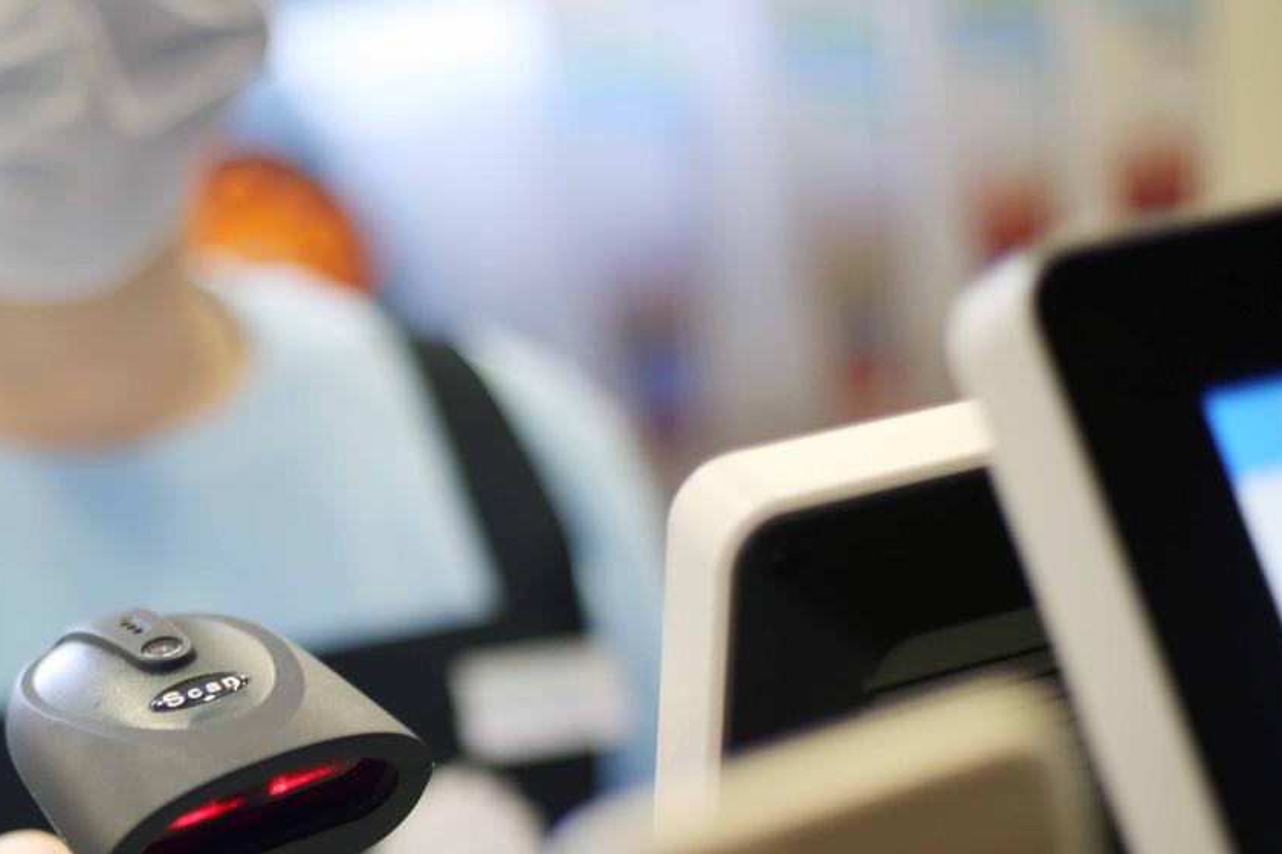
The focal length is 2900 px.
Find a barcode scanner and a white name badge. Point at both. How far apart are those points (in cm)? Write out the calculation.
Barcode scanner: at (207, 793), depth: about 66.8 cm
White name badge: at (538, 701), depth: about 110.0 cm
Difference across the image: about 12.2 cm
Depth difference = 110.0 - 66.8 = 43.2 cm
Straight-line distance = sqrt(difference across the image^2 + depth difference^2) = sqrt(12.2^2 + 43.2^2) = 44.9 cm
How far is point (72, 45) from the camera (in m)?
1.037
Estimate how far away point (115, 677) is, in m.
0.700
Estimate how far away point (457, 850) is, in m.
1.031
